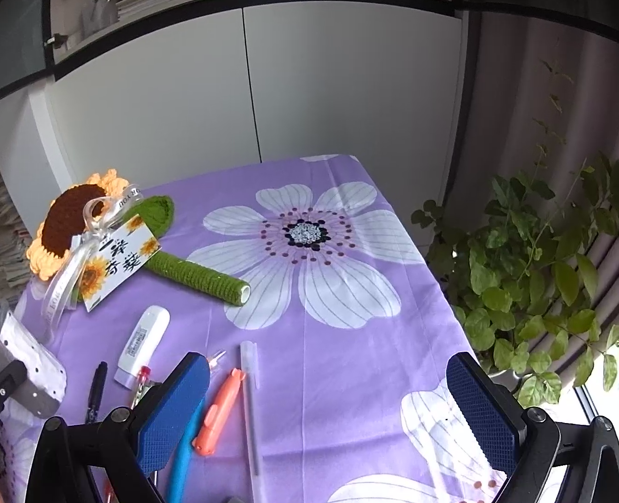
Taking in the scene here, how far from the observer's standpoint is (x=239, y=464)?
139 millimetres

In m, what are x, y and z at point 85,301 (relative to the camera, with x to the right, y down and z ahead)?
(-0.234, 0.046, 0.224)

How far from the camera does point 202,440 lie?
0.142 m

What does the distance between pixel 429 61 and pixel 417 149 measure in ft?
0.817

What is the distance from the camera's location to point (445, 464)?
0.409 ft

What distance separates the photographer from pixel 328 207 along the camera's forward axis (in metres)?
0.340

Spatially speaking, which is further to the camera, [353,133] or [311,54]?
[353,133]

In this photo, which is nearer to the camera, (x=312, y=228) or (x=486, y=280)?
(x=312, y=228)

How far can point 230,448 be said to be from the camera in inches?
5.80

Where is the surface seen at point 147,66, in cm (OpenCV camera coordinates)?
(-36.0, -40.8, 44.8)

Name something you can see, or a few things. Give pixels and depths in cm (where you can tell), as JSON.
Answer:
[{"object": "correction tape", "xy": [143, 344], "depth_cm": 19.5}, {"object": "blue pen", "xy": [184, 459], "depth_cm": 13.6}, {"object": "potted plant", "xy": [529, 288], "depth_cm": 38.0}, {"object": "clear gel pen", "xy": [253, 436]}, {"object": "black marker", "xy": [96, 390]}, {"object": "orange pen", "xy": [221, 410], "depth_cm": 15.8}]

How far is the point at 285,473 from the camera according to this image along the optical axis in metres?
0.134

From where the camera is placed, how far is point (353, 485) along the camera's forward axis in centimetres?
12.5

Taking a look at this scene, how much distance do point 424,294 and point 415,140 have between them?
1.919 feet

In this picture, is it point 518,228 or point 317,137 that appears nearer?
point 518,228

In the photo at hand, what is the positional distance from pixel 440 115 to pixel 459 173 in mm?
207

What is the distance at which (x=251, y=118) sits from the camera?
58.8cm

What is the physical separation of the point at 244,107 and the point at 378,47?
1.086 feet
